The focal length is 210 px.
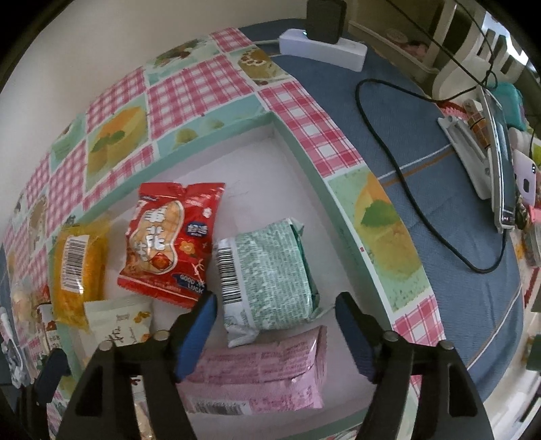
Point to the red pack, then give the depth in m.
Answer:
[169, 244], 0.113 m

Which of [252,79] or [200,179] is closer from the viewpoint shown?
[200,179]

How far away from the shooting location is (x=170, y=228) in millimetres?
114

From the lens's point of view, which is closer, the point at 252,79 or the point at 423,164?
the point at 423,164

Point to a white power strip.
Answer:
[321,47]

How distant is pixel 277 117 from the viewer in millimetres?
134

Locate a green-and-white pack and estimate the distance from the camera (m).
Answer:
(271, 271), 0.112 m

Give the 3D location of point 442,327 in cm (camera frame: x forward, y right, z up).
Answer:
(12.1, 14.3, -7.6)

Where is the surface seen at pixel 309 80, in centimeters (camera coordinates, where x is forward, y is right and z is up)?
(18.2, 3.9, 17.6)

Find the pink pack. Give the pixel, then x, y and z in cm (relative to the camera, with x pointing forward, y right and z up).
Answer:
(257,376), at (9.3, -0.9, -7.3)

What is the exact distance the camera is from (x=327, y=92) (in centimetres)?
17.6

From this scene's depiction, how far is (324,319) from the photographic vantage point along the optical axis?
129 mm

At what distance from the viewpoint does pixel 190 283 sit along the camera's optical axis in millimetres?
120

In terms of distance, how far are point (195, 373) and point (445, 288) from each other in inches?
7.69

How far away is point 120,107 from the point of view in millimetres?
193

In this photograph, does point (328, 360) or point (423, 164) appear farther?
point (423, 164)

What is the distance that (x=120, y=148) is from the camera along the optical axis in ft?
0.592

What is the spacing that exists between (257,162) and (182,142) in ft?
0.272

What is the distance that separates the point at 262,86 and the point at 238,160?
105mm

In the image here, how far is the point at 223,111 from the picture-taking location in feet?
0.576

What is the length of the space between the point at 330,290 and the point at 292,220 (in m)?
0.054
